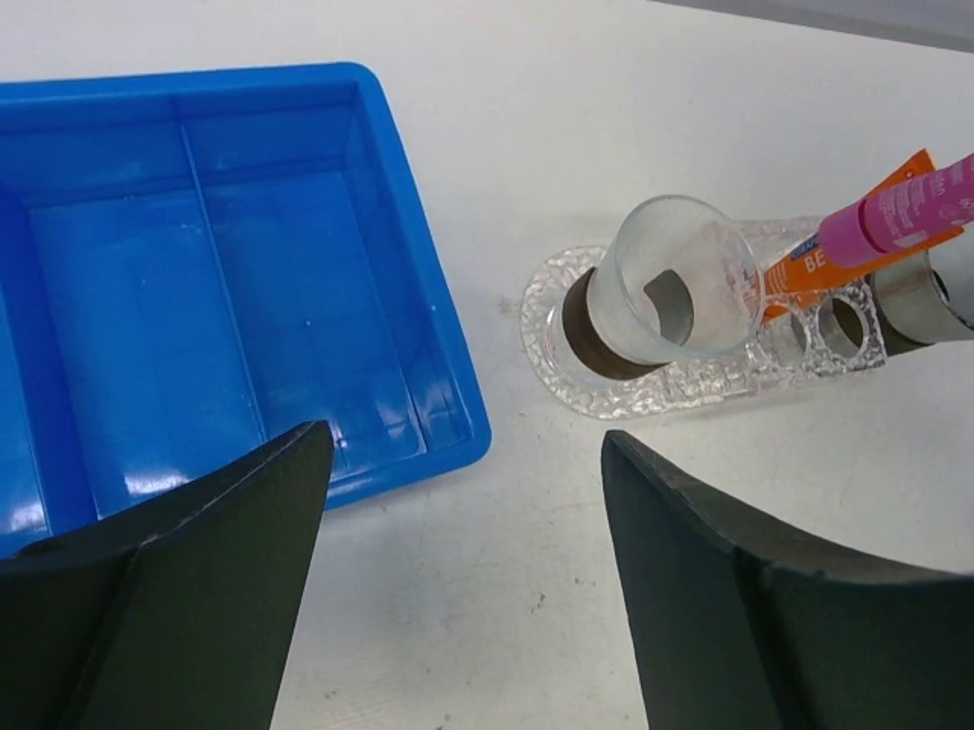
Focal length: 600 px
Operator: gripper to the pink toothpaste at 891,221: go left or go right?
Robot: right
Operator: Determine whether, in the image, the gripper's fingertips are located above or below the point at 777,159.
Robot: below
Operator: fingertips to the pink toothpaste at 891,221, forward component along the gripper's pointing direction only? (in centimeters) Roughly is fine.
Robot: 14
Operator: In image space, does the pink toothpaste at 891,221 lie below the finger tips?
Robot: no
